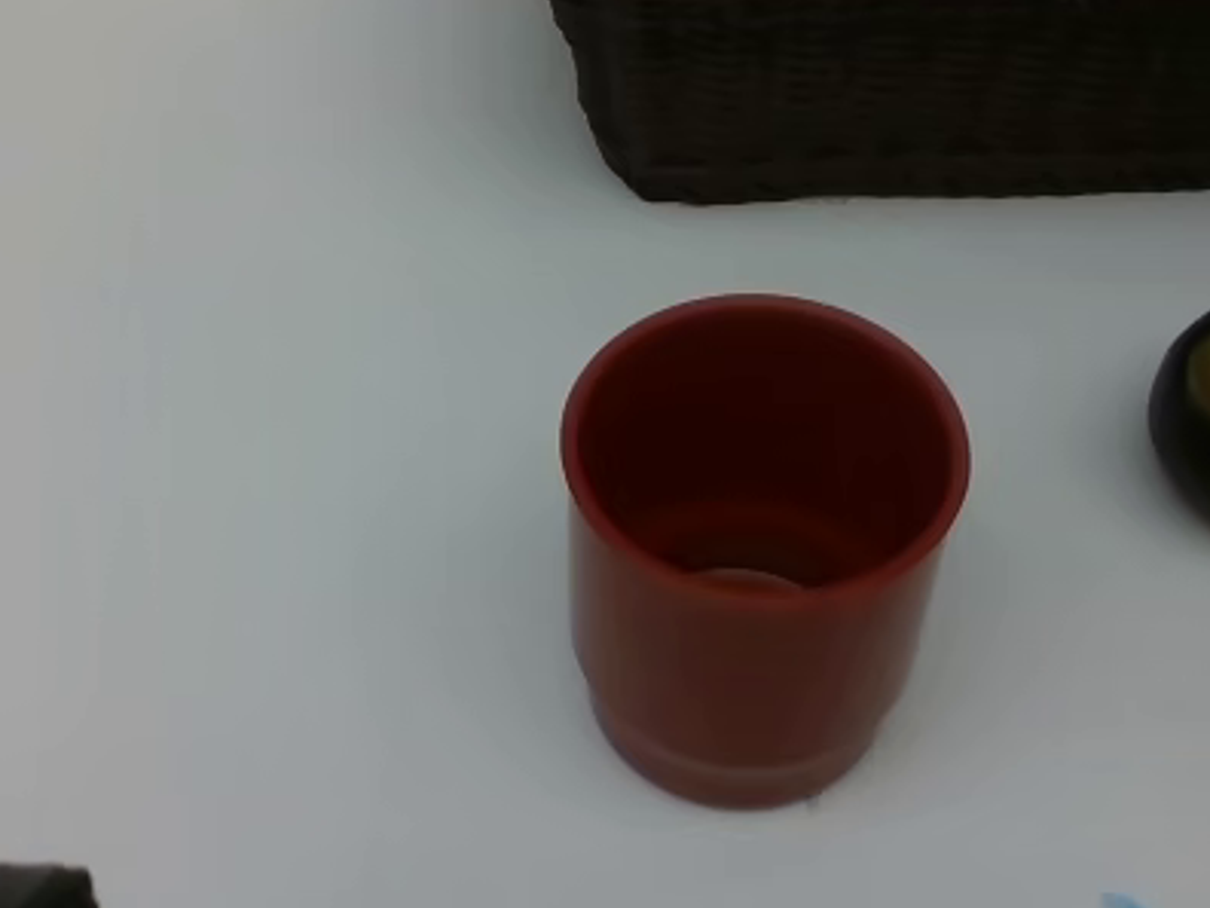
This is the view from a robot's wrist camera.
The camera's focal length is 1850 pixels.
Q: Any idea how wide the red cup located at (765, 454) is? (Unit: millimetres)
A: 70 millimetres.
